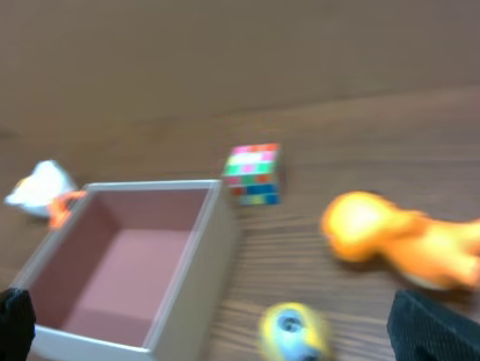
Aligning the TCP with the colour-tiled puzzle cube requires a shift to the right.
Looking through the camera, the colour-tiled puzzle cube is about 46.5 cm away.
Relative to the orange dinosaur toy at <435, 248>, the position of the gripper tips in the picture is lower.
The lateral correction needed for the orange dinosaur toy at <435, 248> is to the right.
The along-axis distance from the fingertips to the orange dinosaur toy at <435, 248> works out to 18.0 cm.
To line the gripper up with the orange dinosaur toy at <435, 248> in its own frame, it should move 18.5 cm right and 11.1 cm down.
